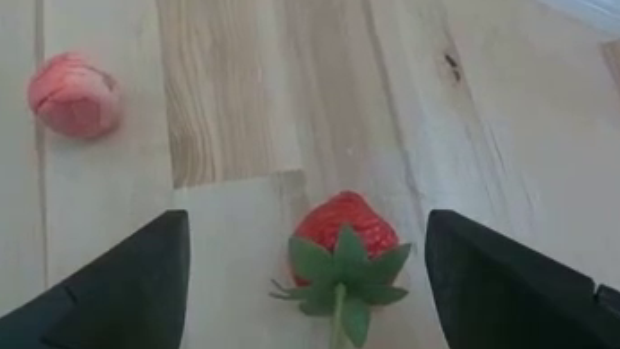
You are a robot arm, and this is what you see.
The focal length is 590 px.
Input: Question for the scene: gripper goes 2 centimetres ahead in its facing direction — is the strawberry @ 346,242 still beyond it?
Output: yes
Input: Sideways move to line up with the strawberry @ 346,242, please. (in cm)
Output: 1.4 centimetres to the right
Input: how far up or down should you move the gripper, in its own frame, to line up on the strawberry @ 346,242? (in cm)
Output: 2.8 centimetres down
